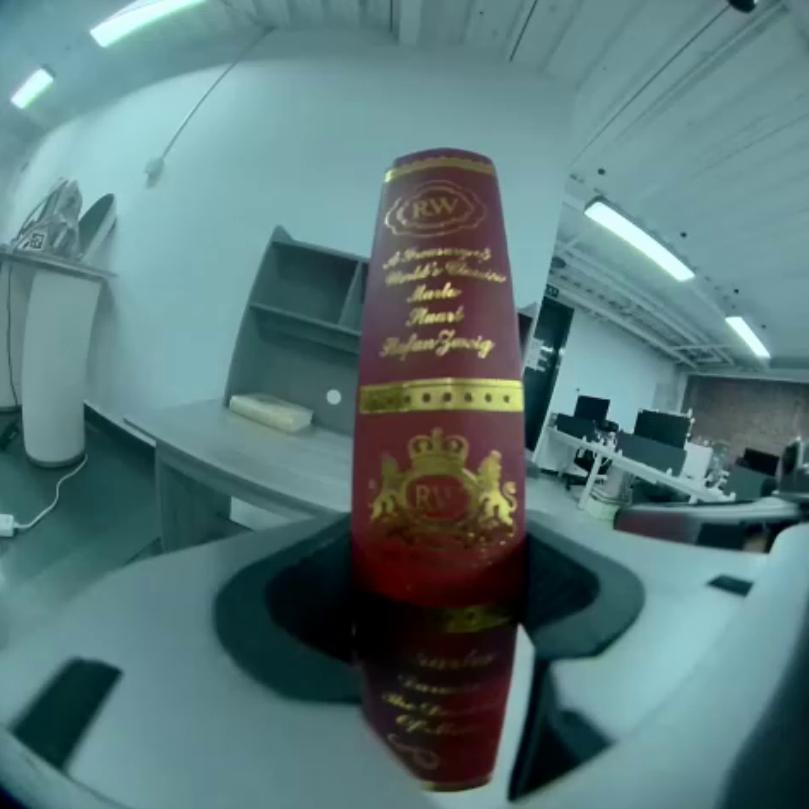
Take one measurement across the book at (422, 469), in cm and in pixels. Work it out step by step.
Real size ~ 5.1 cm
Endpoints: (353, 469), (523, 469)
Size in pixels = 523 - 353 = 170 px
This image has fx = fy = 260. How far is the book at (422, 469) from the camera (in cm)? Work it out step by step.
Distance from the camera = focal length * real size / size in pixels = 260 * 5.1 / 170 = 7.8 cm
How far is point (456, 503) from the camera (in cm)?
6.7
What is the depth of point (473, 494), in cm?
6.7
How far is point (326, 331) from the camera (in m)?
0.80
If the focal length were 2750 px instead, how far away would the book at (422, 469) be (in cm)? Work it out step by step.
Distance from the camera = focal length * real size / size in pixels = 2750 * 5.1 / 170 = 82.5 cm
